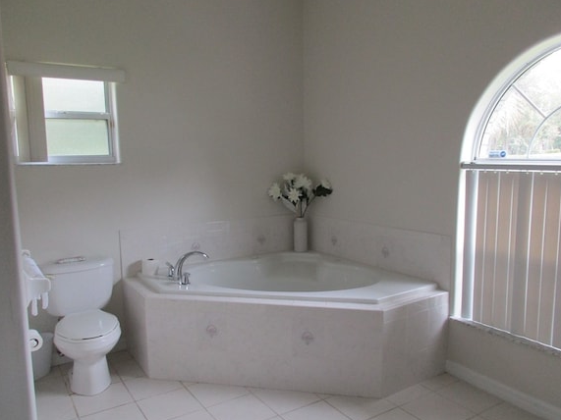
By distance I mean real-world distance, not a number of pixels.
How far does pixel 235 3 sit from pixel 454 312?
2736 mm

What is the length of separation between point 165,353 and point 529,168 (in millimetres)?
2344

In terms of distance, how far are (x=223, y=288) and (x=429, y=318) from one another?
4.21 ft

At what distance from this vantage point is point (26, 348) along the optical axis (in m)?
0.83

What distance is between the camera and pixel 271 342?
2.70m

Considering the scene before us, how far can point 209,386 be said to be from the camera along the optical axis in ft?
9.11

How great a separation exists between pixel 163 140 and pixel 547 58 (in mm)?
2449

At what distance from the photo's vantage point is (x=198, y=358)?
2810mm

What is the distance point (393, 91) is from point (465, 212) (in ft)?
3.17

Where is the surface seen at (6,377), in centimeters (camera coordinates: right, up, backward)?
(-48, -29, -81)

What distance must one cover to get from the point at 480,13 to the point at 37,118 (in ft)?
8.95

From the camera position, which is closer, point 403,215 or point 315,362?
point 315,362

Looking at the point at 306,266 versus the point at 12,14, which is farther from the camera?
the point at 306,266

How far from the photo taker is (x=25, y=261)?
2035mm

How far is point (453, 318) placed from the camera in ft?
9.33

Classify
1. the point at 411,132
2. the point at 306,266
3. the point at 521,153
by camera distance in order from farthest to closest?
the point at 306,266, the point at 411,132, the point at 521,153

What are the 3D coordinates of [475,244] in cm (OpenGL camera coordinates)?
(117, -21, -272)

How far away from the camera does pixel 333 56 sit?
359 cm

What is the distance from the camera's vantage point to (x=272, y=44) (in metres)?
3.74

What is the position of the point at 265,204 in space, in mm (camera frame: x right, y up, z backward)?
(-122, 44, -3836)

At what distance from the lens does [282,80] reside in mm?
3819

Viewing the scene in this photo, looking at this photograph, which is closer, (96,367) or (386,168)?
(96,367)

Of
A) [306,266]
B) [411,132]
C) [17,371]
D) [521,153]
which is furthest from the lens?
[306,266]
